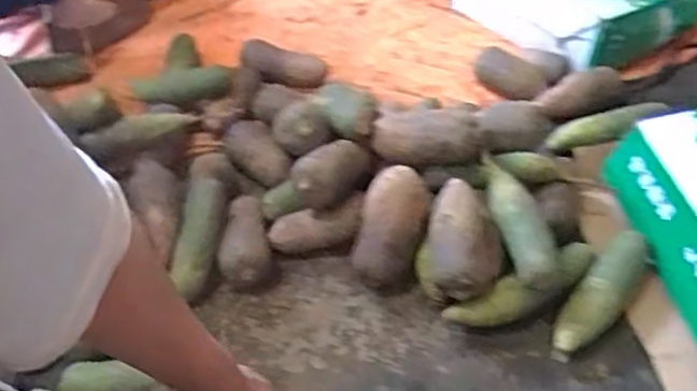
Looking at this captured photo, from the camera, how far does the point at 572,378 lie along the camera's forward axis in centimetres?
81.6

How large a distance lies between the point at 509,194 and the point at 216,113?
1.460 ft

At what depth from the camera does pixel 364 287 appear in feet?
2.92

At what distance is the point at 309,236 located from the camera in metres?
0.92

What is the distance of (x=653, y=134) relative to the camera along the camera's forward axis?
0.93 metres

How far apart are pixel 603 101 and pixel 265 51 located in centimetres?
55.7

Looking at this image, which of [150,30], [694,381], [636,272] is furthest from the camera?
[150,30]

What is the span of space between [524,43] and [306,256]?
1.903 ft

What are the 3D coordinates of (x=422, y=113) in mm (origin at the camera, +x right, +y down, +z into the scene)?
(101, -113, 942)

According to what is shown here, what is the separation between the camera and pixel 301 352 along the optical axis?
0.84 meters

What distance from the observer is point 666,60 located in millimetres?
1197

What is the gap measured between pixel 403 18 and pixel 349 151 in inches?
18.93

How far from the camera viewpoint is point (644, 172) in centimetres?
92.1

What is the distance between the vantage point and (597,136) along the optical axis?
40.54 inches

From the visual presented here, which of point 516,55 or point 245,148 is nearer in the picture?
point 245,148

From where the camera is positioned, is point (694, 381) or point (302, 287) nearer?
point (694, 381)

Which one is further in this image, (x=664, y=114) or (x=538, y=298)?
(x=664, y=114)

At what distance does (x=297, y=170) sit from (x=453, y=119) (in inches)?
8.50

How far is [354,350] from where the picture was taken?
842mm

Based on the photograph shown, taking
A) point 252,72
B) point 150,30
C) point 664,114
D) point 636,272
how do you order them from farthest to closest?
point 150,30, point 252,72, point 664,114, point 636,272

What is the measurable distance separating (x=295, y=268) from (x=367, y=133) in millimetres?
205

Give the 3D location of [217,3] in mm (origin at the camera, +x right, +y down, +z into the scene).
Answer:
(-255, -375, 1346)

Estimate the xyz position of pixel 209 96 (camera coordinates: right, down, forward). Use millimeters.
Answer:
(-213, -152, 1055)
